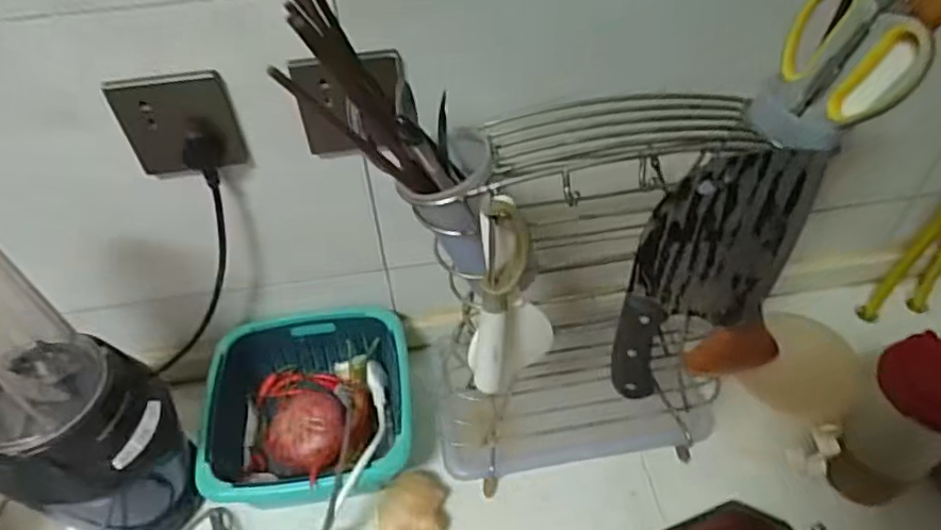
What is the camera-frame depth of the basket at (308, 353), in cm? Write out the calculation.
Edges: (202, 417), (413, 417)
Physical size across the view: about 21.8 cm
Apparent size = 413 - 202 = 211 px
Focal length: about 640 px
Depth = focal length * physical size / apparent size = 640 * 21.8 / 211 = 66.1 cm
